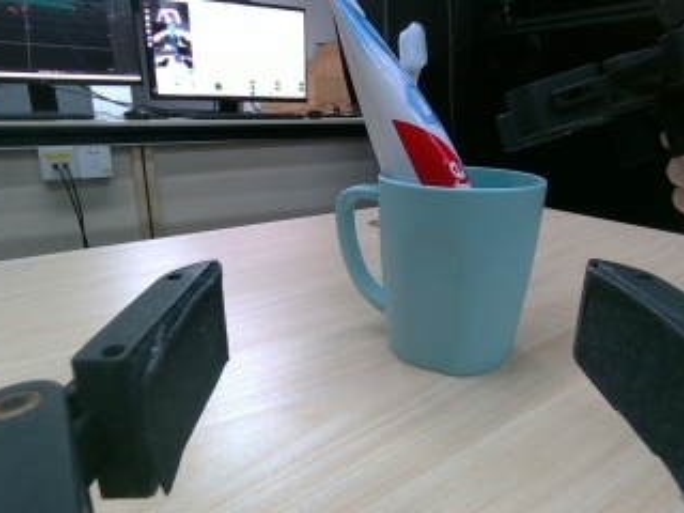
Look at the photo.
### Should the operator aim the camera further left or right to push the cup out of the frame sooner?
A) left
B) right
A

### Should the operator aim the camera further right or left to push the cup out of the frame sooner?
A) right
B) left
B

